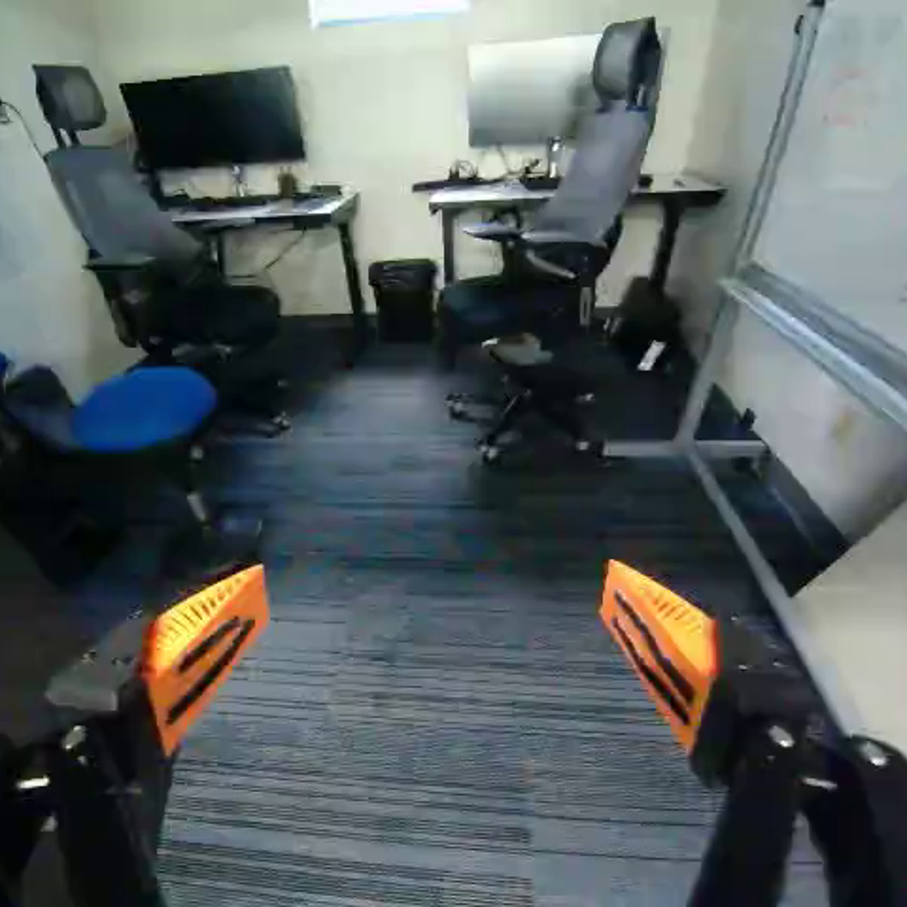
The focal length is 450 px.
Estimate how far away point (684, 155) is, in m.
2.14
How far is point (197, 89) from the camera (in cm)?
195.6
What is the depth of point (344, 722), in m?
1.00
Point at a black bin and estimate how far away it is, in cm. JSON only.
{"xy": [405, 303], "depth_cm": 247.8}
